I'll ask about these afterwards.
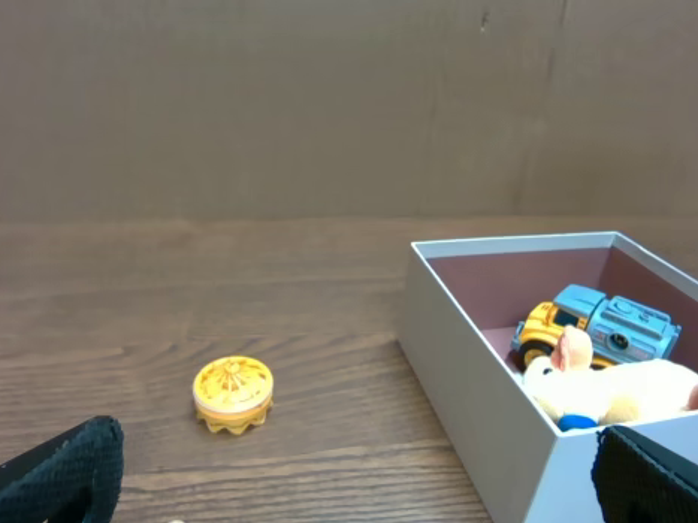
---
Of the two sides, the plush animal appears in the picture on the right.
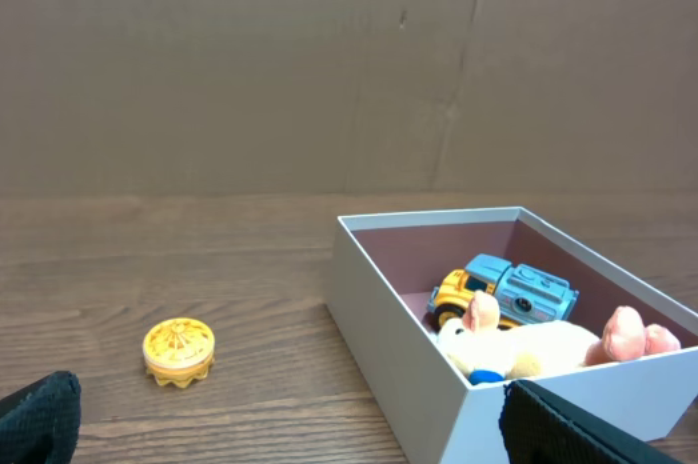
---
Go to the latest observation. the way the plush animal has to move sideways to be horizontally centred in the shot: left.
